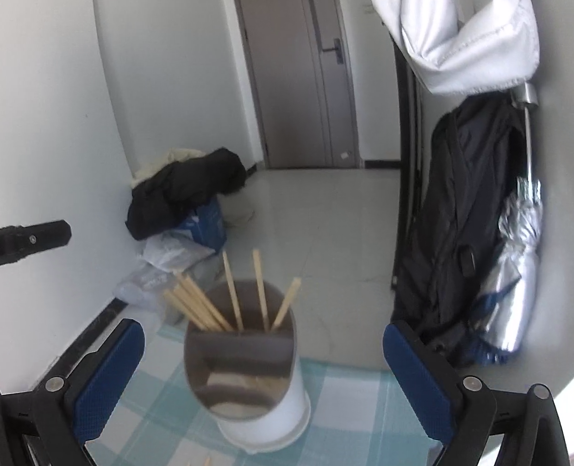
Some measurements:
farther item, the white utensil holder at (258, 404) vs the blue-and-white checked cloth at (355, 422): blue-and-white checked cloth
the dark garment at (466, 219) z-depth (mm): 287
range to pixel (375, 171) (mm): 2223
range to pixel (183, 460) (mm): 245
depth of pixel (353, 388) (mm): 324
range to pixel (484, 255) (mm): 287
